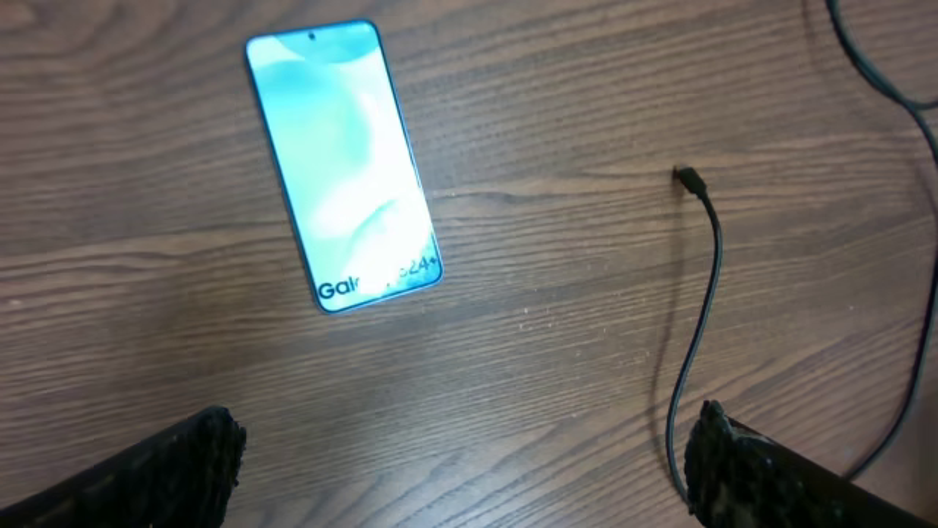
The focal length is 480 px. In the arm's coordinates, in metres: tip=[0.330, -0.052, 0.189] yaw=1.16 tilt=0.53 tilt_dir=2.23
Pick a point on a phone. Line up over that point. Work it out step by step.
Phone: pixel (327, 96)
Going straight down, the gripper lands at: (378, 322)
Gap right in the picture ≈ -0.031 m
Gap up in the picture ≈ 0.131 m
Picture right, in the arm's axes = (cos(yaw), sin(yaw)) = (cos(1.16), sin(1.16)) = (0.399, 0.917)
Picture up, in the arm's axes = (-sin(yaw), cos(yaw)) = (-0.917, 0.399)
Move = gap right × picture right + gap up × picture up = -0.031 × (0.399, 0.917) + 0.131 × (-0.917, 0.399) = (-0.132, 0.024) m
Target = tip + move = (0.330, -0.052) + (-0.132, 0.024) = (0.198, -0.028) m
Distance to move = √((-0.132)² + 0.024²) = 0.134 m
Already lined up (within 0.02 m)? 0.134 ≥ 0.02, so no
